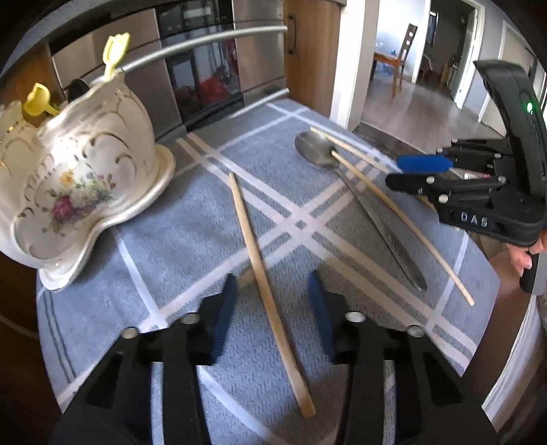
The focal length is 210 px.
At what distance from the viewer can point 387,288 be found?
124 mm

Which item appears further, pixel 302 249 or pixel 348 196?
pixel 348 196

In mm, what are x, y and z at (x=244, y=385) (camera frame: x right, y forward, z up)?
(-17, 95, -91)

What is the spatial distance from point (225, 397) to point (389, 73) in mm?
3571

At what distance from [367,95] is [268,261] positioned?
2001mm

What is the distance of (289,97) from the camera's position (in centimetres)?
65.7

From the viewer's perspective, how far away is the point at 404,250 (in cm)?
13.9

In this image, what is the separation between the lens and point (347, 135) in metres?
0.219

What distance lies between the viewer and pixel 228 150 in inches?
8.12

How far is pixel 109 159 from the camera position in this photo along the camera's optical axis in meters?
0.099

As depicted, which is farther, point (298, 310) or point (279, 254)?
point (279, 254)

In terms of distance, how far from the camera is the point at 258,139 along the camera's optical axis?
0.215 metres

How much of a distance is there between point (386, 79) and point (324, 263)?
3.043 m

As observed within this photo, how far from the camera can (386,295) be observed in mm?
122

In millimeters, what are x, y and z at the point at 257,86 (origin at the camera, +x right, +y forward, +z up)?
(-46, 516, 406)

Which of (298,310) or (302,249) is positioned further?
(302,249)

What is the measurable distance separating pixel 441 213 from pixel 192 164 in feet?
0.713
